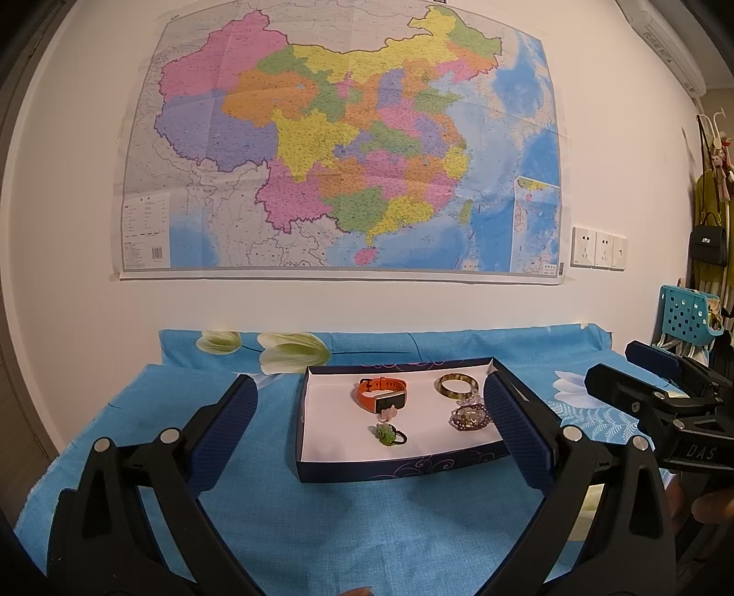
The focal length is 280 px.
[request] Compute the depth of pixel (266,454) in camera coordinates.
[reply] Approximately 24.5 centimetres
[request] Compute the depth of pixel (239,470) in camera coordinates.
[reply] Approximately 21.6 centimetres
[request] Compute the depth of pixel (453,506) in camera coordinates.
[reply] Approximately 19.1 centimetres
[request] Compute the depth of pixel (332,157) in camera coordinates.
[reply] Approximately 40.8 centimetres
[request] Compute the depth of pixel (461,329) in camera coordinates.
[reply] Approximately 50.3 centimetres
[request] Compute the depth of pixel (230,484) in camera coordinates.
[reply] Approximately 19.5 centimetres
